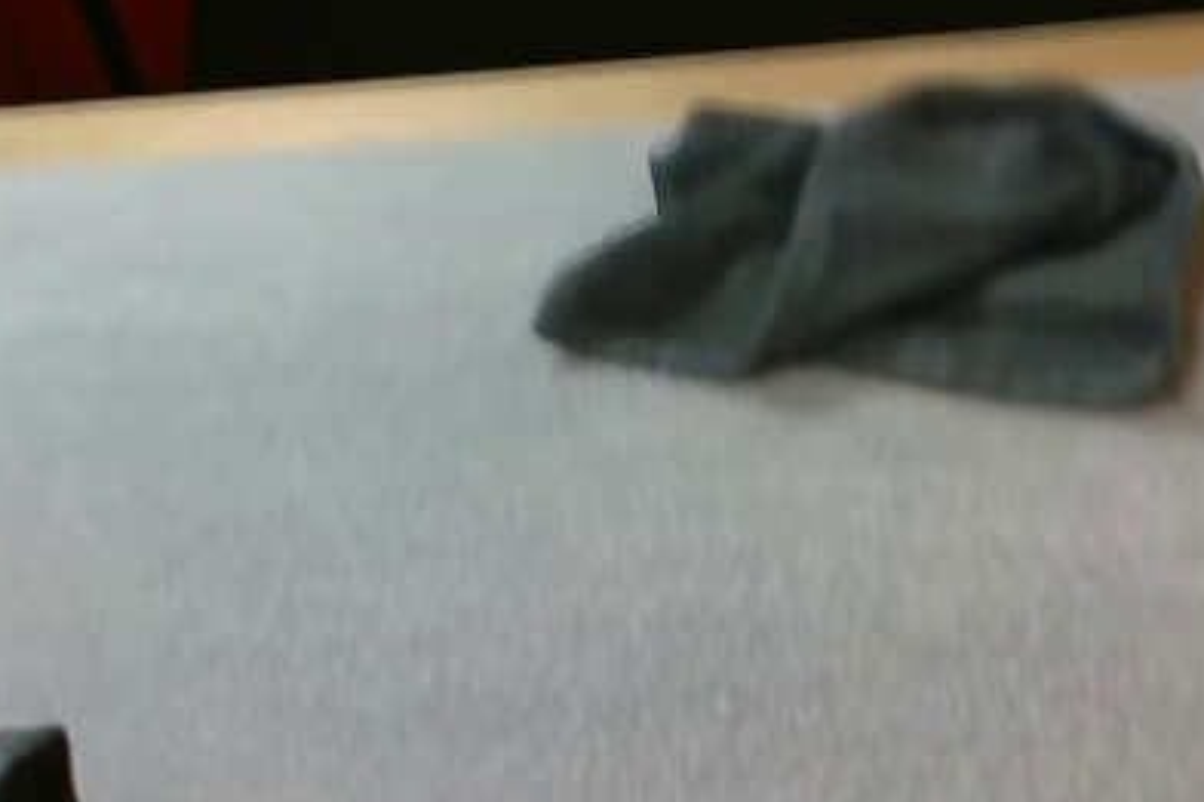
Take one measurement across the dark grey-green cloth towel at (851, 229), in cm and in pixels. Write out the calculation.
Actual span ≈ 19.6 cm
Edges: (654, 214), (1193, 255)
Span in the image = sqrt((1193 - 654)^2 + (255 - 214)^2) = 541 px
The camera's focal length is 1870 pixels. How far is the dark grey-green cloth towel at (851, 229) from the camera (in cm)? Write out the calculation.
Depth = focal length * actual span / span in the image = 1870 * 19.6 / 541 = 67.7 cm
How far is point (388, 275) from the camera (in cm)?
77.7
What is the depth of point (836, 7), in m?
1.126
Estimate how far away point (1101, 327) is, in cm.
64.2
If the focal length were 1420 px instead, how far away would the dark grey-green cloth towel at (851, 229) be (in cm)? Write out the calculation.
Depth = focal length * actual span / span in the image = 1420 * 19.6 / 541 = 51.4 cm
